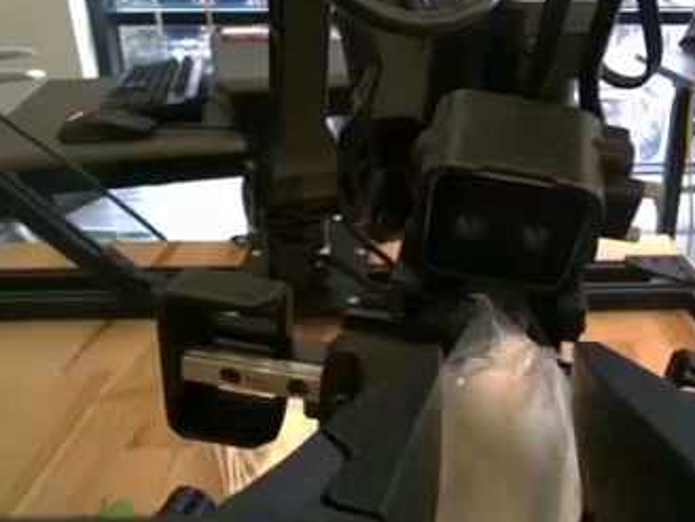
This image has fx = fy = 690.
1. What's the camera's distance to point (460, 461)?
About 11.7 centimeters from the camera.
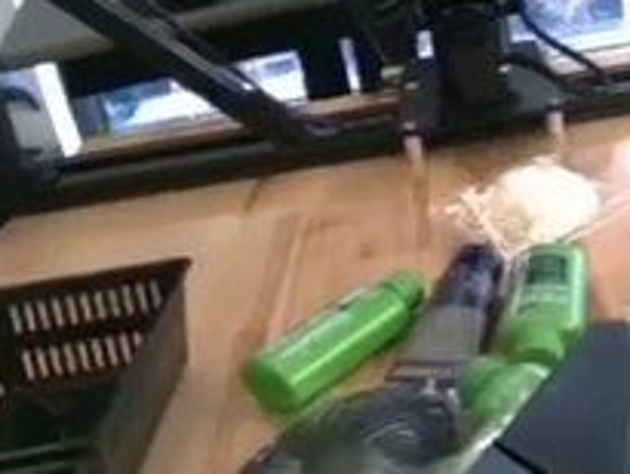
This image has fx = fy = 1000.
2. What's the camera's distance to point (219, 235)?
About 68.6 centimeters from the camera.
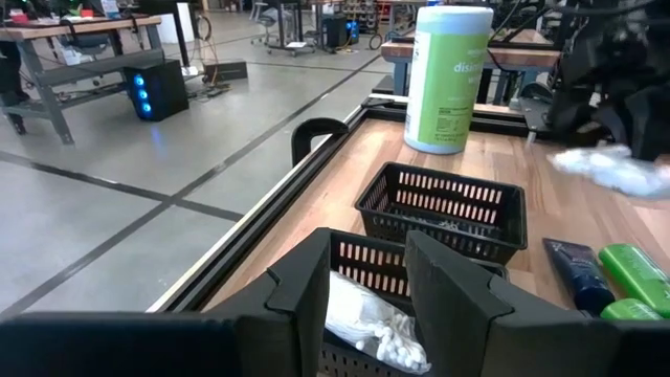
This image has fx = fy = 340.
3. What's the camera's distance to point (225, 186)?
About 221.1 centimeters from the camera.
